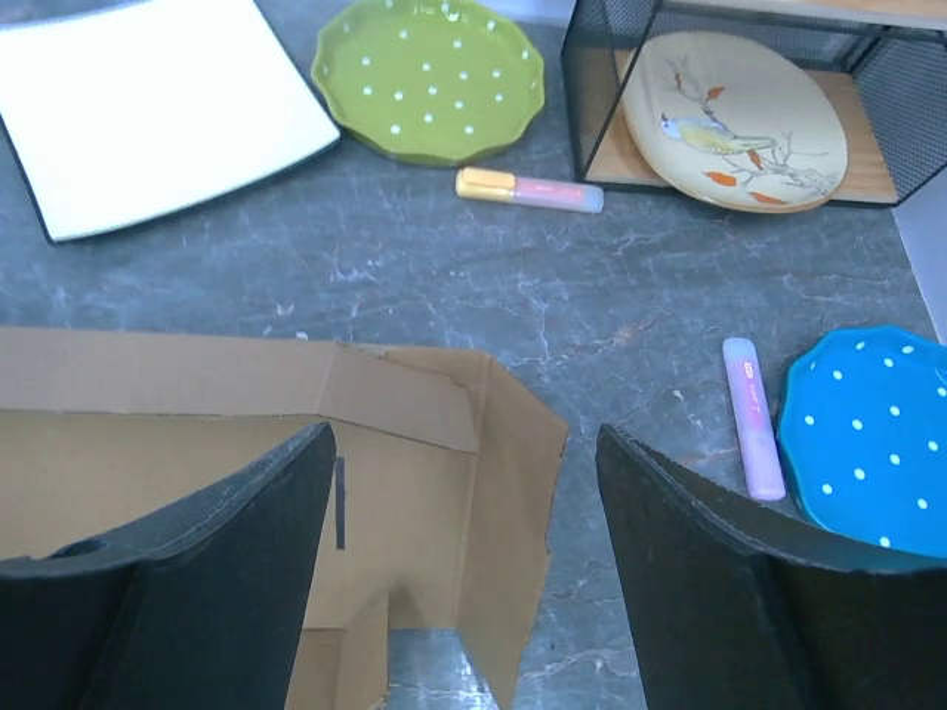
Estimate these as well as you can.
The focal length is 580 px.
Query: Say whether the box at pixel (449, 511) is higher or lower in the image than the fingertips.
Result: lower
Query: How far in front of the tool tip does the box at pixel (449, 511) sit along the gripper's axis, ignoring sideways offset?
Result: about 5.1 centimeters
